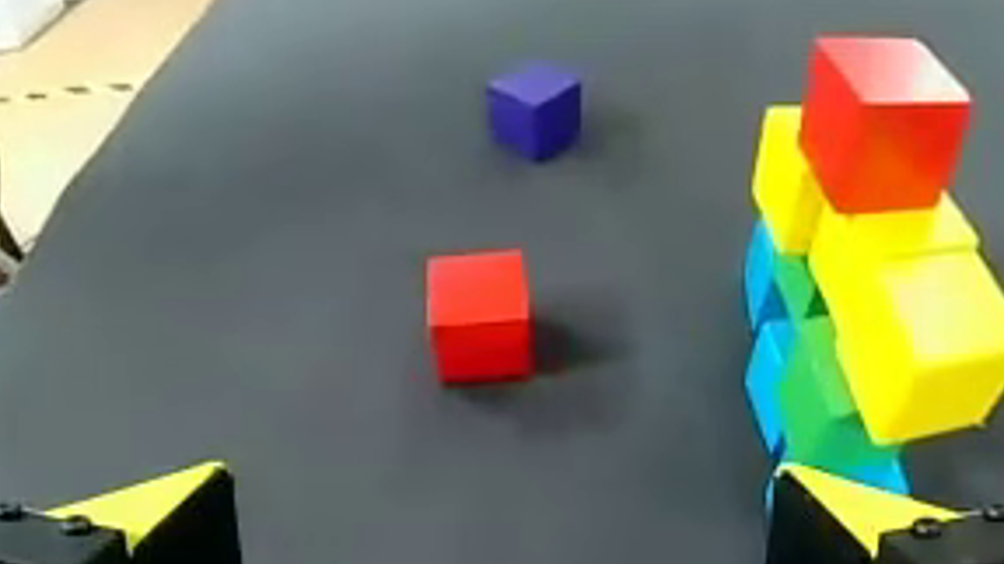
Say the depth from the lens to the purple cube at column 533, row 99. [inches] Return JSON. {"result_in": 12.2}
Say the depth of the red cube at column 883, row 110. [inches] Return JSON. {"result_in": 5.5}
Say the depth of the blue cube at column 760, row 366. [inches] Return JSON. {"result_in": 8.5}
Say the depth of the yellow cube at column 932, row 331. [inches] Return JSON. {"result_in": 5.2}
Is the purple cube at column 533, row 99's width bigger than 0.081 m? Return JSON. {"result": false}
